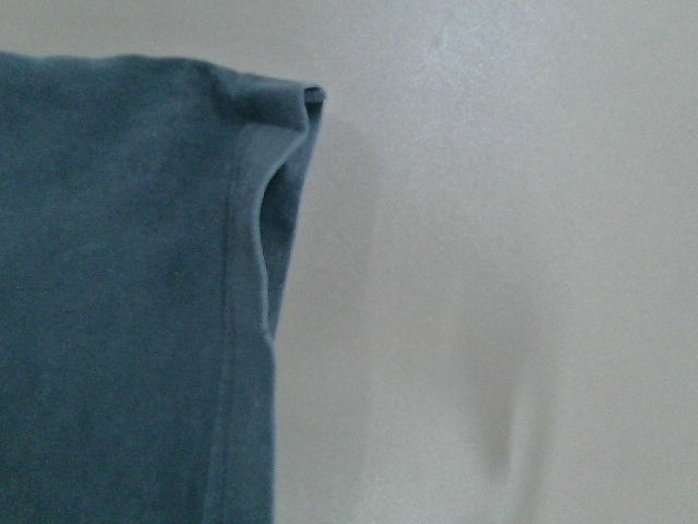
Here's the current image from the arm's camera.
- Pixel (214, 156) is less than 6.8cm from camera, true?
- Nope
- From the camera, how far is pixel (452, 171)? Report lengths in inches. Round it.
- It's roughly 6in from the lens.
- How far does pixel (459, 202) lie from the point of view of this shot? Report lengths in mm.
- Approximately 163mm.
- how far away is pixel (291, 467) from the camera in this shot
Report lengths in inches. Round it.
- Looks like 6in.
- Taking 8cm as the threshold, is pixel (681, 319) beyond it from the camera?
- Yep
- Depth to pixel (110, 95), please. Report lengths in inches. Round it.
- Looks like 6in.
